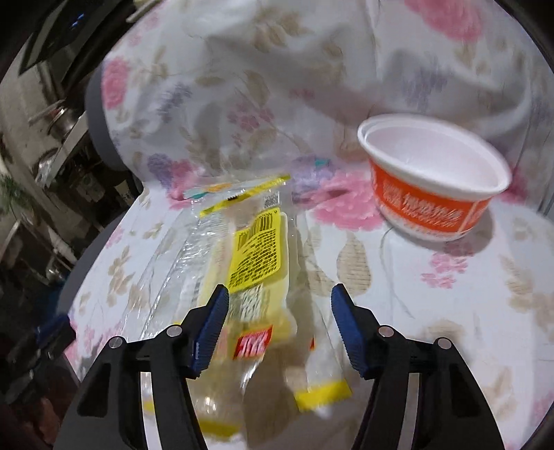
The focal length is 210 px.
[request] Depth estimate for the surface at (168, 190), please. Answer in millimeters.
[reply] 361 mm.
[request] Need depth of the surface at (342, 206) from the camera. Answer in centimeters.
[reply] 21.1 cm.
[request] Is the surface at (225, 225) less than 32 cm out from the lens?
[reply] Yes.
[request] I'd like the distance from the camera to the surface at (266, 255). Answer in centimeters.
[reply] 13.8 cm.
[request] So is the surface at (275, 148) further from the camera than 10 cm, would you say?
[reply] Yes.
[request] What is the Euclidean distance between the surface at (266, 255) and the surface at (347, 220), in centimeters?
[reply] 9.8 cm.
